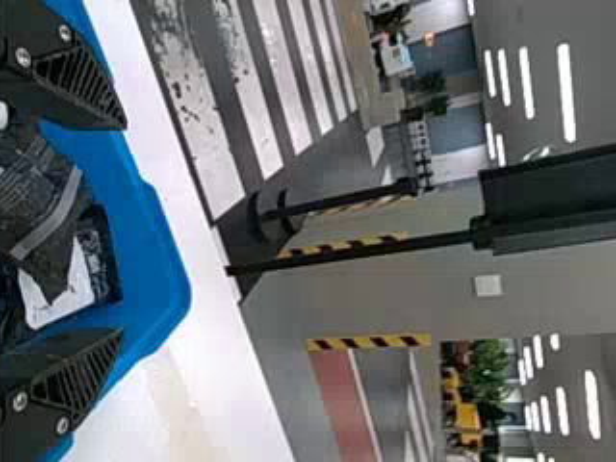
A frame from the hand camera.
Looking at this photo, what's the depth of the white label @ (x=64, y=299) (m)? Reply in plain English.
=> From where the picture was taken, the white label @ (x=64, y=299) is about 0.28 m away.
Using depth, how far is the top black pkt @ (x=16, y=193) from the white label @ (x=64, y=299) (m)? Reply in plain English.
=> The distance separating the top black pkt @ (x=16, y=193) and the white label @ (x=64, y=299) is roughly 0.09 m.
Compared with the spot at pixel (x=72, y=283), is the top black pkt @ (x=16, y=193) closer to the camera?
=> Yes
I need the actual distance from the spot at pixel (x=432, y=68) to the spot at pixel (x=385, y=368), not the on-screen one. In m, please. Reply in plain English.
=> From the spot at pixel (x=432, y=68) to the spot at pixel (x=385, y=368) it is 8.89 m.
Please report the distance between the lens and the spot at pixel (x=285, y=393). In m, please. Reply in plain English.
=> Seen from the camera, the spot at pixel (x=285, y=393) lies at a depth of 2.45 m.
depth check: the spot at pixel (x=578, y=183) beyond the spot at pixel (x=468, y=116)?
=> No
